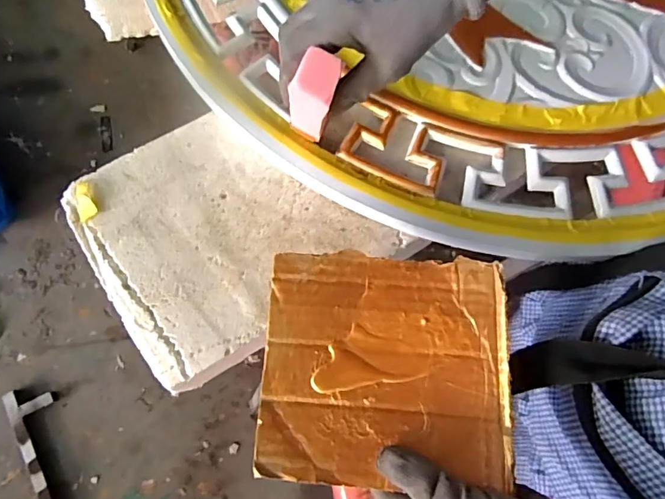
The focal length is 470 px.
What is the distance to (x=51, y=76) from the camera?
4.626 feet

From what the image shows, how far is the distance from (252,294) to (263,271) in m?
0.021

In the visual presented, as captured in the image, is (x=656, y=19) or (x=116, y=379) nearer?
(x=656, y=19)

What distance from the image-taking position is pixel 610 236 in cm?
40.6

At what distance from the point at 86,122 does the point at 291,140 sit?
4.030 feet

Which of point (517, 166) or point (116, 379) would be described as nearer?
point (517, 166)

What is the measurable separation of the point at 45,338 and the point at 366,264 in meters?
1.188

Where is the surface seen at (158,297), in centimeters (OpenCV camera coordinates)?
(-14.4, 4.0, 38.1)

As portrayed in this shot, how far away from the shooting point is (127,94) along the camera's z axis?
1436 mm

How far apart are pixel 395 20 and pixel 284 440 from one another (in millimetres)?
284

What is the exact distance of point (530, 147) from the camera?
434 mm

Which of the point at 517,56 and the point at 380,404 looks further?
the point at 517,56

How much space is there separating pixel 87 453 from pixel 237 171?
1052 mm

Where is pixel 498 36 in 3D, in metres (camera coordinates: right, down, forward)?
(0.159, -0.205, 0.464)

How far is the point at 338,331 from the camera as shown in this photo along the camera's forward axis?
0.325m

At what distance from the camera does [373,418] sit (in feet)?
1.012

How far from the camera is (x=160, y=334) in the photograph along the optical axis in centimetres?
37.4

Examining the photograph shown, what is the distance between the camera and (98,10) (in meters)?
0.505

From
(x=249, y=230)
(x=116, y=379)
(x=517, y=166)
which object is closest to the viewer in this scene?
(x=249, y=230)

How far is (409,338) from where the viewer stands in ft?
1.065

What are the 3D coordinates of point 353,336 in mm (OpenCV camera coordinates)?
(14, 60, 324)

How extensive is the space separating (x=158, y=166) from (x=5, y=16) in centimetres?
155.4

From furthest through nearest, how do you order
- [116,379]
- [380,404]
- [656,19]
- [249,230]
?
[116,379] > [656,19] > [249,230] > [380,404]
